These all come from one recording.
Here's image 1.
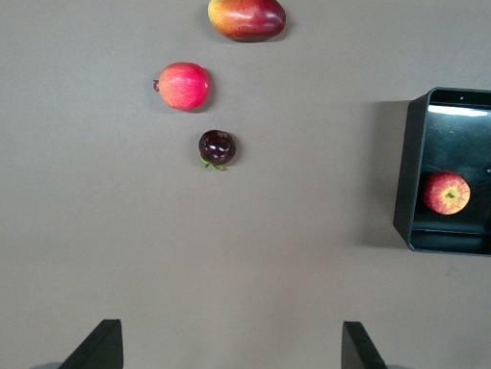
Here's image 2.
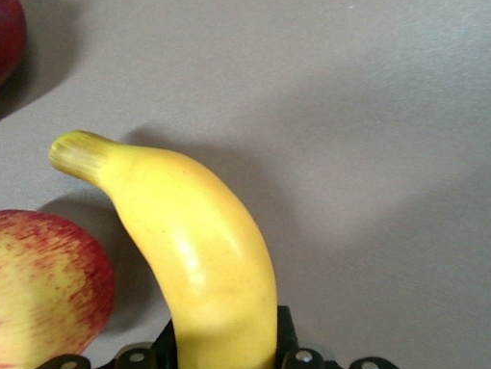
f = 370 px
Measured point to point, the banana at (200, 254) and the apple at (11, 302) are 6.1 cm apart.
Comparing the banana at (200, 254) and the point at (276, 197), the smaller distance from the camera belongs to the banana at (200, 254).
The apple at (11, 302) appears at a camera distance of 11.6 cm.
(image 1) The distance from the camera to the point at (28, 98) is 66.8 cm.
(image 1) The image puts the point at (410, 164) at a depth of 57.7 cm.
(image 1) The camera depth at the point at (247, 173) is 65.8 cm.
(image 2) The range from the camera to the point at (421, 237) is 16.1 cm.
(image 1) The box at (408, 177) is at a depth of 58.2 cm.
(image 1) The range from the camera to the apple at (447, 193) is 57.3 cm.
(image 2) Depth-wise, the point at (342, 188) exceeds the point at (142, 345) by 3.4 cm.
